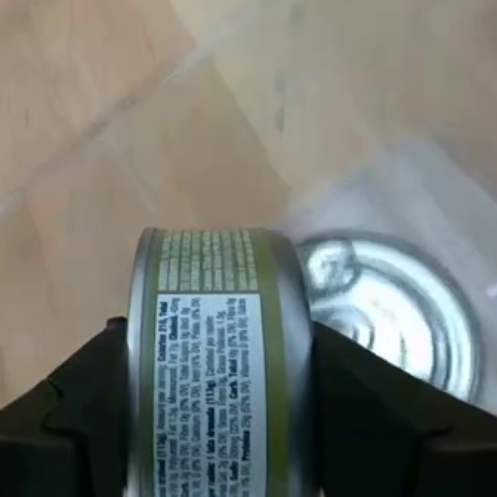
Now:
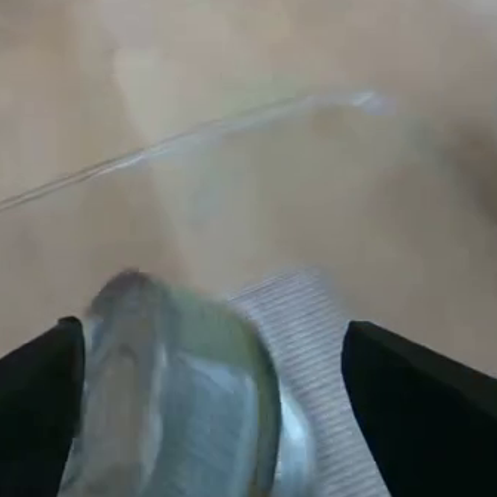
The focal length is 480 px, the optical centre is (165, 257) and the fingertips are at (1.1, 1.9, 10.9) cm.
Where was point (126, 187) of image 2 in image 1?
[198, 90]
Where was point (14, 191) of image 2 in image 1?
[80, 129]
